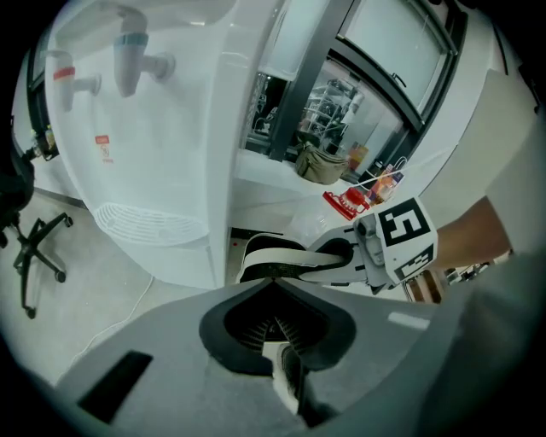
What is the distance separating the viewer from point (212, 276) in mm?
343

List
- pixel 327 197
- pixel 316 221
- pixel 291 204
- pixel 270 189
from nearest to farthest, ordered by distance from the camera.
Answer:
1. pixel 327 197
2. pixel 316 221
3. pixel 270 189
4. pixel 291 204

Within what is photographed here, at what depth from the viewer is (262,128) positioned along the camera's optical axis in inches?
27.34

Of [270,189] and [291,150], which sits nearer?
[270,189]

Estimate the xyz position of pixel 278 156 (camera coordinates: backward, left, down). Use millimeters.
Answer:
(-647, -27, -323)

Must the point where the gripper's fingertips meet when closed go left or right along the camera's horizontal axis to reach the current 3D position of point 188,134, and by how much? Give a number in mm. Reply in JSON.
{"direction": "left", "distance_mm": 92}

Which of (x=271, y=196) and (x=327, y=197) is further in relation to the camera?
(x=271, y=196)

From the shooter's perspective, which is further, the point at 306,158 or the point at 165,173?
the point at 306,158

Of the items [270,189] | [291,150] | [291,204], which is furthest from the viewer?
[291,150]

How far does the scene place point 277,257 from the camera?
0.174m

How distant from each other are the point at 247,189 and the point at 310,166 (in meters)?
0.309

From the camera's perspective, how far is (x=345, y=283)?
15.6 centimetres

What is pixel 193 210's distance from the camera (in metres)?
0.177

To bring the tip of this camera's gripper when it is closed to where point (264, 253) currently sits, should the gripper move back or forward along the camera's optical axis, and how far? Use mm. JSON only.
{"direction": "forward", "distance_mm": 70}

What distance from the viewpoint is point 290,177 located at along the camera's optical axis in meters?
0.587

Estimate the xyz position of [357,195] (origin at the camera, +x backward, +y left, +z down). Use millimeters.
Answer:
(-363, -264, -70)

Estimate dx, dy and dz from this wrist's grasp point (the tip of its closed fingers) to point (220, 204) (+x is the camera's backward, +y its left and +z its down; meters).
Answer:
(-0.039, 0.072, -0.069)

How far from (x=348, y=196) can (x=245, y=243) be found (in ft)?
1.875

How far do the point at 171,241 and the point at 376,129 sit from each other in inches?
55.26

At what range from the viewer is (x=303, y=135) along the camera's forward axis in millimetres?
831

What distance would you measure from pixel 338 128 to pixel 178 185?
109.4 cm

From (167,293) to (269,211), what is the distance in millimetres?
588

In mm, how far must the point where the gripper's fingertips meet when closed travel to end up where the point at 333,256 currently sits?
121

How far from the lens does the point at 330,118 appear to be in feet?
2.401

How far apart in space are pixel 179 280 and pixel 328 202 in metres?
0.576

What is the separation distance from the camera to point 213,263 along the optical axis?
0.890ft

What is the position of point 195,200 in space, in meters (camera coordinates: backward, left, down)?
(-0.163, 0.109, -0.024)
